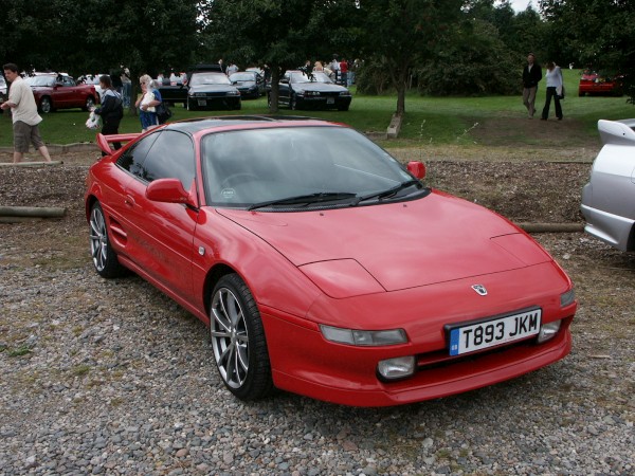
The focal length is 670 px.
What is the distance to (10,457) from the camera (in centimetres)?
320

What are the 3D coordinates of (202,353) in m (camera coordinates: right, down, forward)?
(-0.74, 0.75, 4.33)

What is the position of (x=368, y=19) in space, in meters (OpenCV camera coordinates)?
(1.46, -6.20, 19.09)

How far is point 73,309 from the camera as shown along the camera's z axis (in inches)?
203

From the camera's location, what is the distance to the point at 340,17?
1984cm

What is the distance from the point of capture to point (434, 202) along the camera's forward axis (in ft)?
14.2

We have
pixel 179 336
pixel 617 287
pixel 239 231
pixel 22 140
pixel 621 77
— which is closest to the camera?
pixel 239 231

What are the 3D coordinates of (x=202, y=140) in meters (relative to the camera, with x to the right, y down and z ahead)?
(-0.78, -0.66, 4.55)

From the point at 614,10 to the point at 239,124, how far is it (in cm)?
1439

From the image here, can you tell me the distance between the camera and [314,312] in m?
3.14

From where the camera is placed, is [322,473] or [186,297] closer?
[322,473]

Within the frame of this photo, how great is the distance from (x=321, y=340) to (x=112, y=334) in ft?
6.98

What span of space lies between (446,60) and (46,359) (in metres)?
27.7

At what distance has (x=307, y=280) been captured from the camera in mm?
3254

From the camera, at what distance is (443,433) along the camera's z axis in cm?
329

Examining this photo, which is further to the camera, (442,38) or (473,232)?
(442,38)

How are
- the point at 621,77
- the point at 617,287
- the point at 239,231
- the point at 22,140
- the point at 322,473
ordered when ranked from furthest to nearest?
1. the point at 621,77
2. the point at 22,140
3. the point at 617,287
4. the point at 239,231
5. the point at 322,473

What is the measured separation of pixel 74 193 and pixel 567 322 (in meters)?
7.19

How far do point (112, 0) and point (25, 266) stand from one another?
16.4 meters

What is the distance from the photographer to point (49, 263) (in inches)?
251

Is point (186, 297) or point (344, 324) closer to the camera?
point (344, 324)

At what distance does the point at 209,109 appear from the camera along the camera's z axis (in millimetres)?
23594

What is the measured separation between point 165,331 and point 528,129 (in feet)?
50.0
